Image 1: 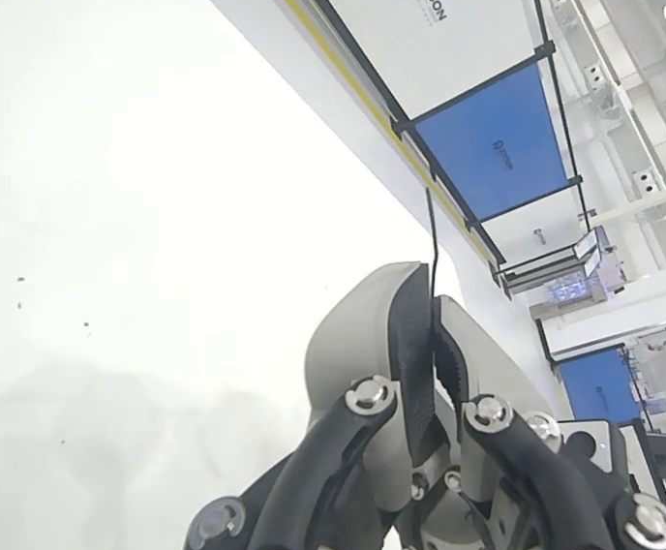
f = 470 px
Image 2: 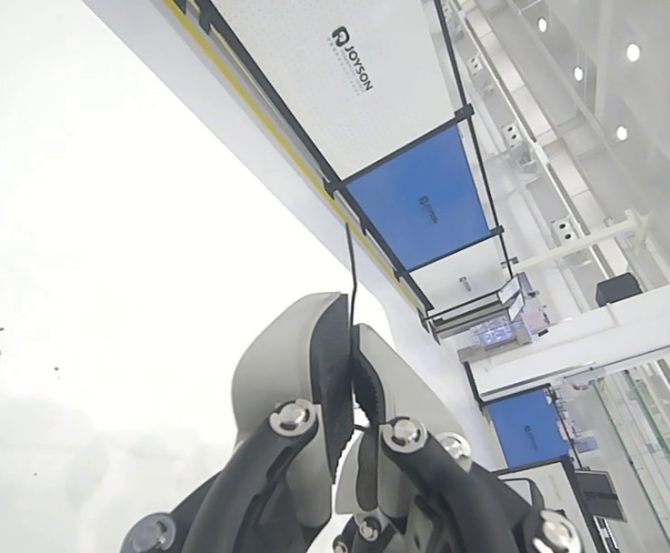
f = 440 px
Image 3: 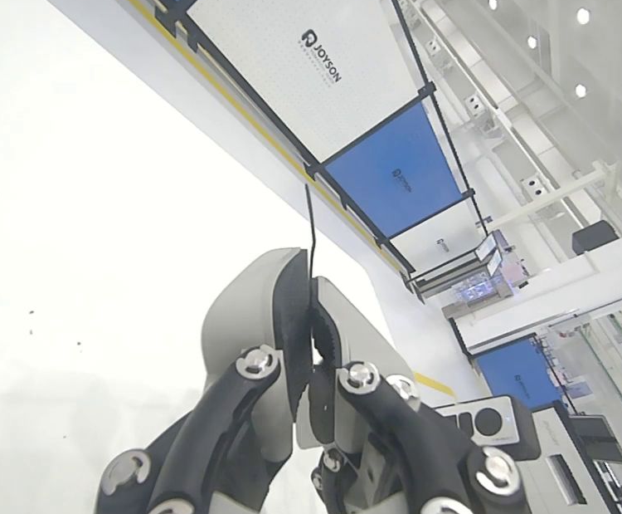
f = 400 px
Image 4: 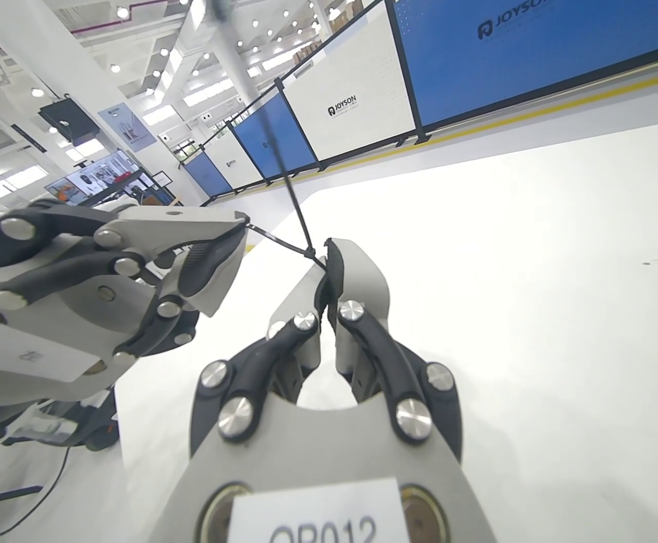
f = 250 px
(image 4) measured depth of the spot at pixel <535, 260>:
0.21 m
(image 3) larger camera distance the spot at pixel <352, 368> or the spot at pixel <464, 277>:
The spot at pixel <464, 277>
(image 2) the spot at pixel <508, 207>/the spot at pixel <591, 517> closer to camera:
The spot at pixel <591, 517>
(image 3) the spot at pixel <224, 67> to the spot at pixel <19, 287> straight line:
2.37 m
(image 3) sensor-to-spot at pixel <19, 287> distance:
0.20 m
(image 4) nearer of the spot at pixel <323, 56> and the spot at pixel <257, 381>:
The spot at pixel <257, 381>
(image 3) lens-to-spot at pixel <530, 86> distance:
5.41 m
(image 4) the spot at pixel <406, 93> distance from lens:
1.97 m
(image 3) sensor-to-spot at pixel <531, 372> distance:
4.16 m
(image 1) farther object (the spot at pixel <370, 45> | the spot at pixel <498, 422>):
The spot at pixel <370, 45>
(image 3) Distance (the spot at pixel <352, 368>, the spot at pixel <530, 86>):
6.62 m
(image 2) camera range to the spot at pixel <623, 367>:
3.84 m
